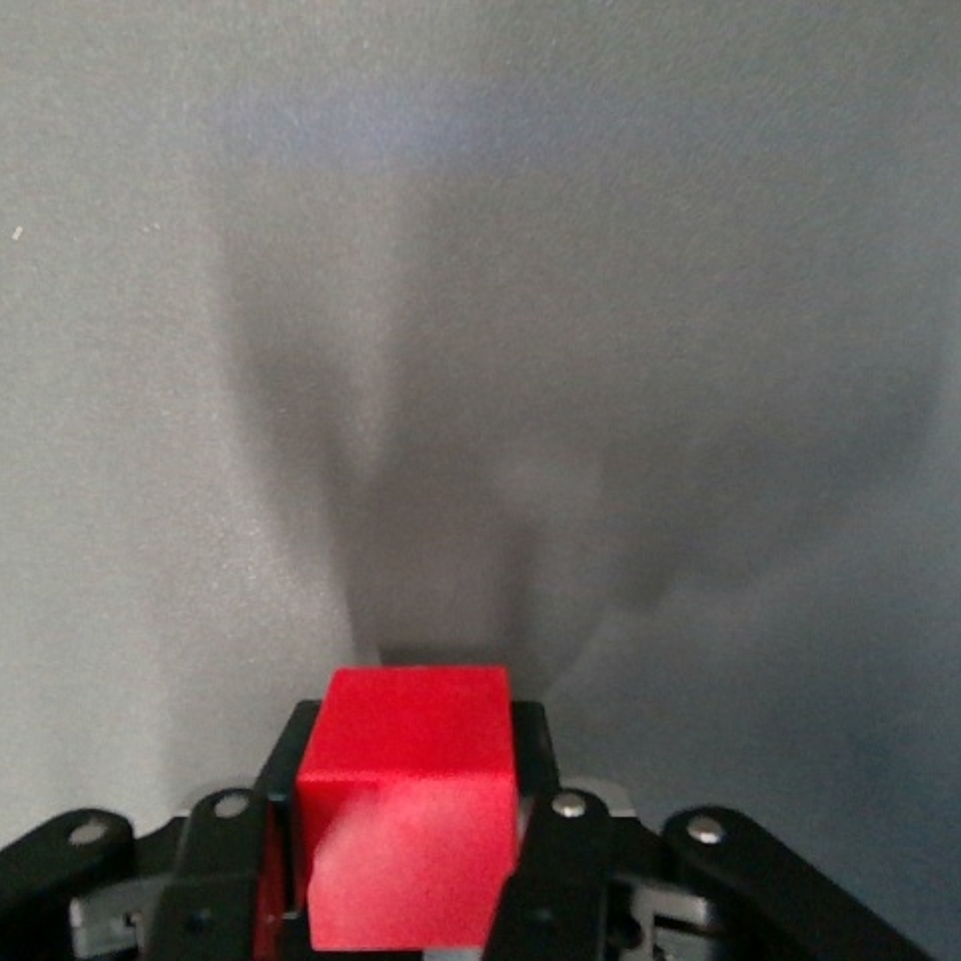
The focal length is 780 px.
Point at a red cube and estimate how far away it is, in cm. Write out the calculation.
Location: (405, 779)
Edge pixels: (301, 811), (517, 806)
Size in pixels = sqrt((517 - 301)^2 + (811 - 806)^2) = 216 px
Physical size: about 3.3 cm
Distance = focal length * physical size / size in pixels = 780 * 3.3 / 216 = 11.9 cm
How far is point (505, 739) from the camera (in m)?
0.125
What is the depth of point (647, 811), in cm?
18.9
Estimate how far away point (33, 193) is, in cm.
14.3
